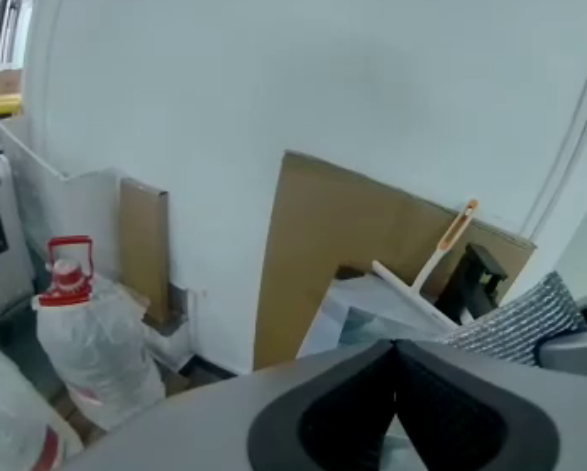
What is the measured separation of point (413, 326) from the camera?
437mm

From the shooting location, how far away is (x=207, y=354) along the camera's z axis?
1.072 metres

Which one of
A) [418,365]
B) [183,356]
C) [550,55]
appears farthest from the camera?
[183,356]

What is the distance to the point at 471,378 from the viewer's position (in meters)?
0.060

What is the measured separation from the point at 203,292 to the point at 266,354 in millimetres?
291

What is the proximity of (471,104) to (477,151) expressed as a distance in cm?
10.0

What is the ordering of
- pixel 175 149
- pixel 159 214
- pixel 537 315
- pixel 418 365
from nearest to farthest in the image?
pixel 418 365, pixel 537 315, pixel 175 149, pixel 159 214

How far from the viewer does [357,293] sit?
502mm

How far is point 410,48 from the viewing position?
38.9 cm

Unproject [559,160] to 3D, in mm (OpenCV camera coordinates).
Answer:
(544, -159, 329)

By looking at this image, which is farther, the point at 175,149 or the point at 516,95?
the point at 175,149

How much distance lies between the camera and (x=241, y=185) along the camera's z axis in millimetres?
664

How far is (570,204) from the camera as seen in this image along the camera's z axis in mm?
333

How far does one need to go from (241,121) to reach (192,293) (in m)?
0.606

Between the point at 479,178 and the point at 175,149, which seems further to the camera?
the point at 175,149

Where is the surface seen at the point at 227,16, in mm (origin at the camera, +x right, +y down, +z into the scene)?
(-197, -506, 517)

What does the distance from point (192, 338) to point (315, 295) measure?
64.4 cm

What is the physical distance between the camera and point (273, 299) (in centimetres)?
74.4

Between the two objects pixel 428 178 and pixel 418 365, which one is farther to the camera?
pixel 428 178

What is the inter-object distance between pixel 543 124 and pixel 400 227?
393 mm

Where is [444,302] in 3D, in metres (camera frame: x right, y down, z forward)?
(0.295, 0.144, 0.449)

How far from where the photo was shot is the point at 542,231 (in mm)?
385

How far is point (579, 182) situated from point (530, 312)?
519mm
